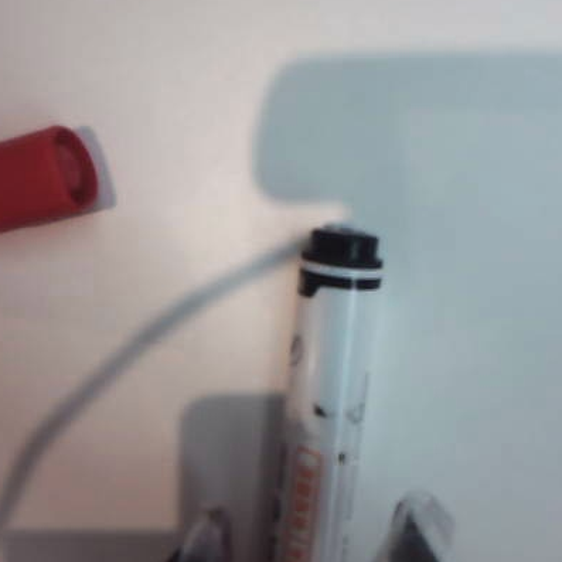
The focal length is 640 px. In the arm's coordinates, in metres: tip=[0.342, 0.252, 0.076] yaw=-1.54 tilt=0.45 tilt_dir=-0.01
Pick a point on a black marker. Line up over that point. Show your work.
Black marker: pixel (326, 418)
Spot straight below the gripper: (323, 455)
Offset right in the picture ≈ 0.000 m
Offset up in the picture ≈ 0.007 m
Picture right, in the arm's axes = (cos(yaw), sin(yaw)) = (cos(-1.54), sin(-1.54)) = (0.031, -1.000)
Picture up, in the arm's axes = (-sin(yaw), cos(yaw)) = (1.000, 0.031)
Move = offset right × picture right + offset up × picture up = 0.000 × (0.031, -1.000) + 0.007 × (1.000, 0.031) = (0.007, 0.000) m
New position = tip + move = (0.342, 0.252) + (0.007, 0.000) = (0.349, 0.252) m
Distance to move = √(0.007² + 0.000²) = 0.007 m
Lined up before the move (within 0.02 m)? 0.007 < 0.02, so yes
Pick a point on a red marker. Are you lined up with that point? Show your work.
Red marker: pixel (2, 186)
Spot straight below the gripper: (323, 455)
Offset right in the picture ≈ -0.057 m
Offset up in the picture ≈ 0.047 m
Picture right, in the arm's axes = (cos(yaw), sin(yaw)) = (cos(-1.54), sin(-1.54)) = (0.031, -1.000)
Picture up, in the arm's axes = (-sin(yaw), cos(yaw)) = (1.000, 0.031)
Move = offset right × picture right + offset up × picture up = -0.057 × (0.031, -1.000) + 0.047 × (1.000, 0.031) = (0.045, 0.058) m
New position = tip + move = (0.342, 0.252) + (0.045, 0.058) = (0.387, 0.310) m
Distance to move = √(0.045² + 0.058²) = 0.073 m
Lined up (within 0.02 m)? 0.073 ≥ 0.02, so no
